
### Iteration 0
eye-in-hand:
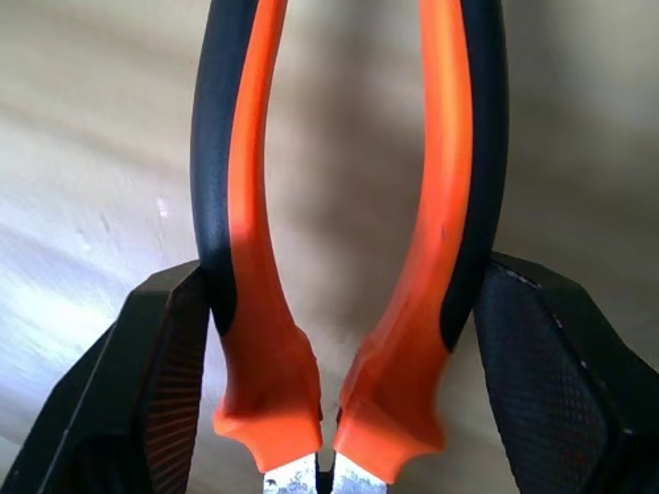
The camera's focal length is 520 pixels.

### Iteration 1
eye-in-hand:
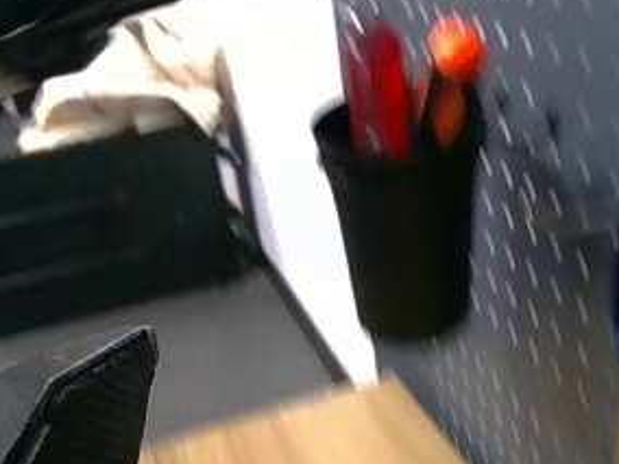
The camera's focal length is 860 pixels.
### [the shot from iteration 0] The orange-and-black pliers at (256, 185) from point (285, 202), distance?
Estimated: 3.9 centimetres.

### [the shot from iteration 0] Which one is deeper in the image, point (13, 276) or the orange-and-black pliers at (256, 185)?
Point (13, 276) is farther.

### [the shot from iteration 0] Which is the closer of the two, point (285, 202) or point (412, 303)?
Point (412, 303), I think.

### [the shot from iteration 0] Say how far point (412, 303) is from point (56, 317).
I get 9.7 centimetres.

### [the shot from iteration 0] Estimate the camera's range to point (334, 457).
Depth: 9.2 centimetres.

